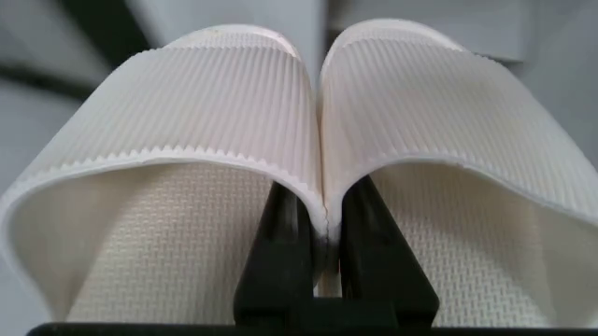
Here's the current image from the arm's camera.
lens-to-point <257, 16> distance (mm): 363
